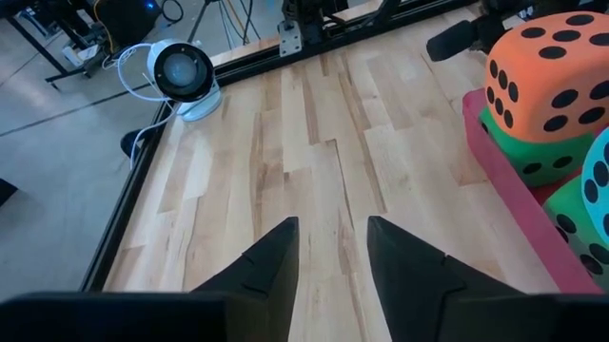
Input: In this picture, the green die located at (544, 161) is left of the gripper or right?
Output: It's right for the green die located at (544, 161).
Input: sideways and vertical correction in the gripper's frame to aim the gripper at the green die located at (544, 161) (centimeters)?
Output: Move 20.1 cm to the right and 2.7 cm down.
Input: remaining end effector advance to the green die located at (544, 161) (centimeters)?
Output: 16.3 cm more.
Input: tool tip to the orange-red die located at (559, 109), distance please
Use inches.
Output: Approximately 8.1 in.
